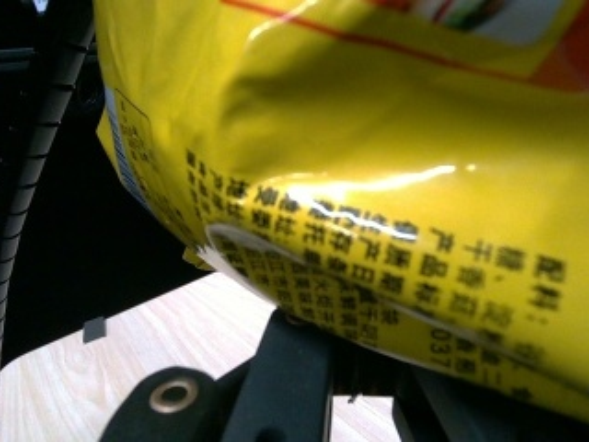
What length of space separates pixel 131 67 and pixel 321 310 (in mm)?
53

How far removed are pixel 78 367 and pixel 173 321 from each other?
9.4 centimetres

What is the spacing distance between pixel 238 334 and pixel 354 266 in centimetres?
34.2

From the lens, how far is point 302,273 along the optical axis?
6.3cm

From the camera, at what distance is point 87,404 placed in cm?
32.0

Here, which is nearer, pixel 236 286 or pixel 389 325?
pixel 389 325

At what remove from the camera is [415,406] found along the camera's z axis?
0.239ft

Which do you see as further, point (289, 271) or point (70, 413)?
point (70, 413)

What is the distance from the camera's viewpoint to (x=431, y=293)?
50 millimetres

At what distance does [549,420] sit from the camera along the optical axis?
0.055 metres

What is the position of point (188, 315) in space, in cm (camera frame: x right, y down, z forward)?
(-11.2, 10.1, 42.8)

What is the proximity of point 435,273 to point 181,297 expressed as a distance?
0.456 meters

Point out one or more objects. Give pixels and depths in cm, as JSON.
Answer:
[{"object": "printed yellow-and-orange bag", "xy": [431, 185], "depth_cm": 5.2}]

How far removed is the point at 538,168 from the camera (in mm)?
48

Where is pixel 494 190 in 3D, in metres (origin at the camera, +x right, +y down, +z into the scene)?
(0.025, -0.004, 0.050)

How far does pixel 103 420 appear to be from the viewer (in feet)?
0.979

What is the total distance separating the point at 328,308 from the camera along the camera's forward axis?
0.213ft

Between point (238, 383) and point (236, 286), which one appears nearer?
point (238, 383)
